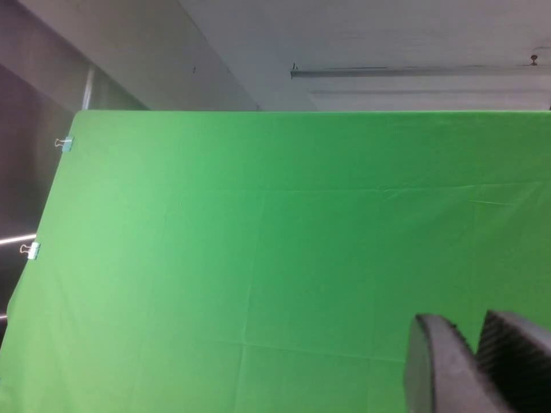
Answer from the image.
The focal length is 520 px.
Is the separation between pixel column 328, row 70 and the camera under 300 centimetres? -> No.
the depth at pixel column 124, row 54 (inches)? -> Looks like 118.3 inches.
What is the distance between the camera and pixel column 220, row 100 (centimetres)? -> It's roughly 429.8 centimetres from the lens.
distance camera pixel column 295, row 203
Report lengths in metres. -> Approximately 0.837 metres.
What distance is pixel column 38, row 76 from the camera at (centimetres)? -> I'd estimate 246.2 centimetres.
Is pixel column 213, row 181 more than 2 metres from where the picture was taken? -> No.
